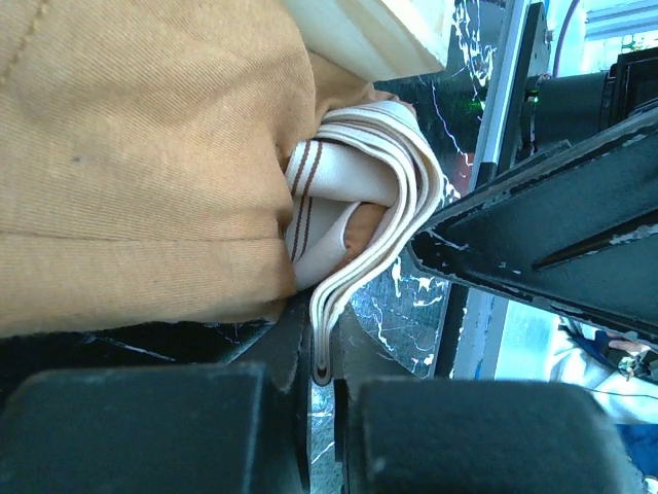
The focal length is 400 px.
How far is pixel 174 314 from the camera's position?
3.80 inches

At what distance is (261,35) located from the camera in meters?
0.092

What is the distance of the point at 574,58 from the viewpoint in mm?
534

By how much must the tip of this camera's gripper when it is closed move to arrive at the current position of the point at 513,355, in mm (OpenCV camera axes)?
(212, 101, 308)

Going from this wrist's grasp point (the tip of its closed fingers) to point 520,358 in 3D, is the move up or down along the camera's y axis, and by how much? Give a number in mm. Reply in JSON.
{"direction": "down", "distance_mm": 114}

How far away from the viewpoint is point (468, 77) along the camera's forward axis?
0.269 m

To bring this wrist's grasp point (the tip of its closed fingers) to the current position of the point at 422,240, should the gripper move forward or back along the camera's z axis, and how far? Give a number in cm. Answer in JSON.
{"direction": "back", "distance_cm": 3.2}

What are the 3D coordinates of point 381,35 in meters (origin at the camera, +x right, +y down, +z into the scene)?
(0.014, -0.057, 0.106)

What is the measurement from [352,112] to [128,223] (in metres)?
0.071

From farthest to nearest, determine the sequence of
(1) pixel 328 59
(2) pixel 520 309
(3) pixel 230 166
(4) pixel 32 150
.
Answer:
(2) pixel 520 309
(1) pixel 328 59
(3) pixel 230 166
(4) pixel 32 150

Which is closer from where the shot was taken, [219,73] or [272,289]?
[219,73]

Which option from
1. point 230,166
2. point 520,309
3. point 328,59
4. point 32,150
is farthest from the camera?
point 520,309

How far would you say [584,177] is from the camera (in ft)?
0.311

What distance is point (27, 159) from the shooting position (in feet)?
0.232

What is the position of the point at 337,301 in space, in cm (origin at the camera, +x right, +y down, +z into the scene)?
(0.2, 1.4, 11.5)

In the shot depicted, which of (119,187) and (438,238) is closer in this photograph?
(119,187)

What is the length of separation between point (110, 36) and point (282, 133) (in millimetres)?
50

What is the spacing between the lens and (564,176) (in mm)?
96

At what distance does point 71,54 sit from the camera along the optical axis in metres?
0.068

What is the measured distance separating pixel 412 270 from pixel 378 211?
118 millimetres

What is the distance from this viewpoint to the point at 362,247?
11.9cm

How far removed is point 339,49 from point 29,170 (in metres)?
0.084

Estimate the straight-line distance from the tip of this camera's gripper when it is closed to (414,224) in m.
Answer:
0.049

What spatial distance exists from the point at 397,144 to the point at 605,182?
54 millimetres

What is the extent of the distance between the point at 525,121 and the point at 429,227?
0.295m

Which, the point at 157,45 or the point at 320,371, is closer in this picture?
the point at 157,45

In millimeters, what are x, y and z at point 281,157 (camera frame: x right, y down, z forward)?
(-15, -28, 120)
